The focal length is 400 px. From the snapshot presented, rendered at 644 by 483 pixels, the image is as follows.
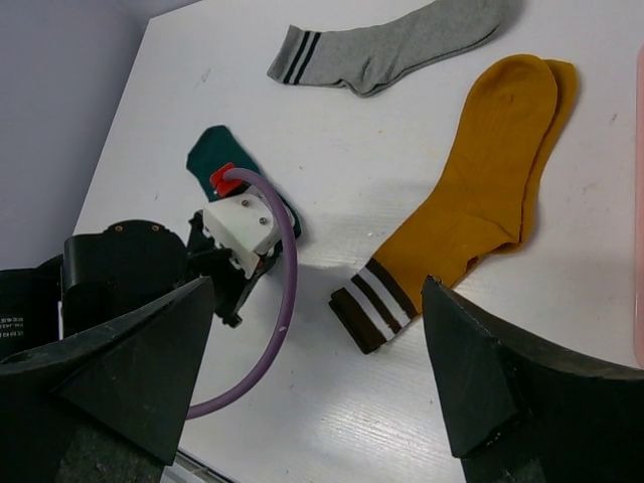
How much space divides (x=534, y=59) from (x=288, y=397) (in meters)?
0.40

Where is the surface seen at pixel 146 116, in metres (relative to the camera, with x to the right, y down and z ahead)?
(-0.333, -0.223, 0.711)

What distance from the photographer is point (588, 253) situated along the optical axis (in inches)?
12.20

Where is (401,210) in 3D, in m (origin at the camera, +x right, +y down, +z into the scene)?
(0.073, -0.029, 0.402)

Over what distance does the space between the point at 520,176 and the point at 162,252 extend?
29.5 centimetres

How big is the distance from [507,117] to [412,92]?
0.375 feet

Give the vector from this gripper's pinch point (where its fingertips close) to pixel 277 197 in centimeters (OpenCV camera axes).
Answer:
(-3.5, -5.0, 15.0)

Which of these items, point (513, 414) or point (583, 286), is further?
point (583, 286)

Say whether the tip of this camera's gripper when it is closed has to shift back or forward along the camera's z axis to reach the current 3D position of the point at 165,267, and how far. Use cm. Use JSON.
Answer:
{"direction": "forward", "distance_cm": 9.6}

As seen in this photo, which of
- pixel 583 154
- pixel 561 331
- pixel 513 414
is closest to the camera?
pixel 513 414

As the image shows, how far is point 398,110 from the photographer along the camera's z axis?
17.21 inches

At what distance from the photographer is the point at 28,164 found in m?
0.70

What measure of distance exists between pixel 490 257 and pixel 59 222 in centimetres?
77.0

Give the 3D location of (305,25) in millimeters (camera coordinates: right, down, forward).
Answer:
(-35, -302, 555)

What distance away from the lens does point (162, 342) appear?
0.348 ft

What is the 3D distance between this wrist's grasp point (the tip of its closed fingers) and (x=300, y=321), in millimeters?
288

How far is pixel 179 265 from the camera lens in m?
0.25

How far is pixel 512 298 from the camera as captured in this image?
329mm

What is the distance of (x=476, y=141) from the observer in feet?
1.22

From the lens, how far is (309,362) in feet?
1.34

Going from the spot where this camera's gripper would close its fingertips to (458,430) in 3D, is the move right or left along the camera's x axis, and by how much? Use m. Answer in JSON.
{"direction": "right", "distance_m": 0.040}

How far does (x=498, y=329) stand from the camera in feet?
0.31

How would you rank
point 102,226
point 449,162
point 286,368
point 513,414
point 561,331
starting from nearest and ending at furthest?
point 513,414, point 561,331, point 449,162, point 286,368, point 102,226

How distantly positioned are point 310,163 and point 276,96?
134 millimetres

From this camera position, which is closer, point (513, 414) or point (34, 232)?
point (513, 414)

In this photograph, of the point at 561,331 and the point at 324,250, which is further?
the point at 324,250

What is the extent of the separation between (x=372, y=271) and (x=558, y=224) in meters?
0.17
